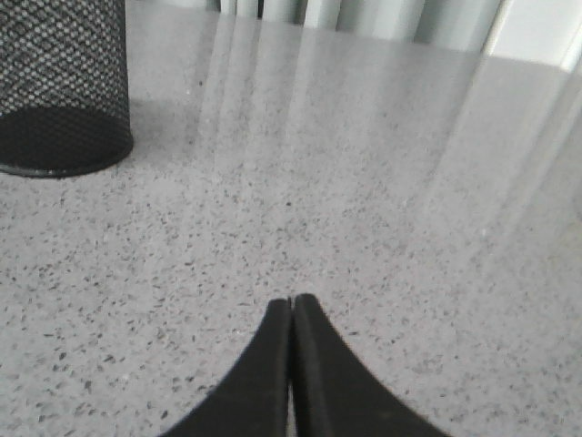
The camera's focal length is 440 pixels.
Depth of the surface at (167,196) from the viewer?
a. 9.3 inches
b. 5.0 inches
a.
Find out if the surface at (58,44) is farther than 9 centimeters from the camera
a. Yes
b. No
a.
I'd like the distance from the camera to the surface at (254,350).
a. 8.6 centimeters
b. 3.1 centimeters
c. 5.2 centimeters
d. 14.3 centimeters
a.
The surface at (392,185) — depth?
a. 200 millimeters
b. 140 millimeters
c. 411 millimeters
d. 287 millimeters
d.
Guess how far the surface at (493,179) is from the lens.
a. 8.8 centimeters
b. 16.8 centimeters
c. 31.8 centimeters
c.
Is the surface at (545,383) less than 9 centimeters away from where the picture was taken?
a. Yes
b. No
b.
